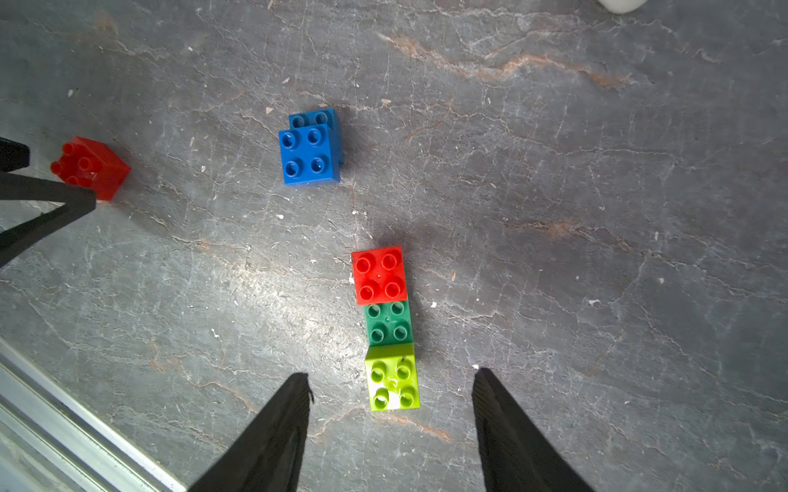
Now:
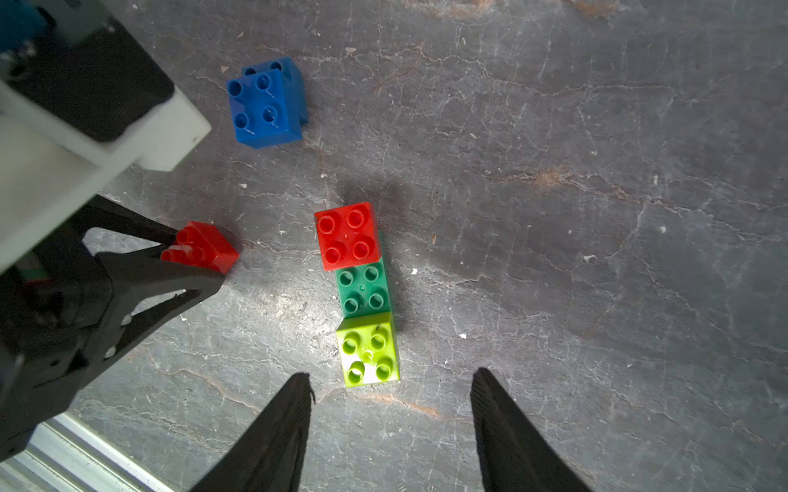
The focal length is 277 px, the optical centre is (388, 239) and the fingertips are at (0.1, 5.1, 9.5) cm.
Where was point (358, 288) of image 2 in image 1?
[384, 319]
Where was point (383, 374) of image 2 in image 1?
[406, 402]
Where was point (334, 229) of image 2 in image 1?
[369, 269]
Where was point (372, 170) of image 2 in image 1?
[399, 211]
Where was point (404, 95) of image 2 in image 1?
[432, 145]
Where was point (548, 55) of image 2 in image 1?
[564, 119]
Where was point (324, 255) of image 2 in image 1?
[358, 292]
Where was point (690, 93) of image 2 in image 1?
[689, 161]
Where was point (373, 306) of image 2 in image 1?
[397, 337]
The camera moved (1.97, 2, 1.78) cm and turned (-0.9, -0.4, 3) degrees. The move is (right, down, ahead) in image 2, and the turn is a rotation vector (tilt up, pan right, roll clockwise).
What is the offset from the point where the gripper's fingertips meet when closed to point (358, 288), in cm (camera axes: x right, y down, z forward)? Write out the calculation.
In image 1: (384, 319)
Lens distortion: small
Corrected for the turn = (384, 319) rotated by (0.9, 0.4, -3) degrees = (390, 314)
Disparity in x = 390 - 358 = 32 px
Pixels from centre = 390 - 388 = 2 px
Depth = (focal length · move right - pixels from centre · move ahead) / disparity = (277 · 1.97 - 2 · 1.78) / 32 = (545.69 - 3.56) / 32 = 542.13 / 32 = 16.9 cm
Right of the camera ≈ -1.8 cm
Down from the camera ≈ 2.8 cm
From the fingertips = (right, down, depth) - fingertips = (-1.8, 2.8, 16.9) - (0.1, 5.1, 9.5) = (-1.9, -2.3, 7.4) cm
Between the fingers? no
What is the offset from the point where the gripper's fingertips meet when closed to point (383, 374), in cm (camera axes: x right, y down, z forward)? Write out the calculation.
In image 1: (406, 402)
Lens distortion: small
Corrected for the turn = (406, 402) rotated by (0.9, 0.4, -3) degrees = (416, 395)
Disparity in x = 416 - 383 = 33 px
Pixels from centre = 416 - 388 = 28 px
Depth = (focal length · move right - pixels from centre · move ahead) / disparity = (277 · 1.97 - 28 · 1.78) / 33 = (545.69 - 49.84) / 33 = 495.85 / 33 = 15.0 cm
Right of the camera ≈ -0.2 cm
Down from the camera ≈ 6.9 cm
From the fingertips = (right, down, depth) - fingertips = (-0.2, 6.9, 15.0) - (0.1, 5.1, 9.5) = (-0.3, 1.8, 5.5) cm
Between the fingers? no
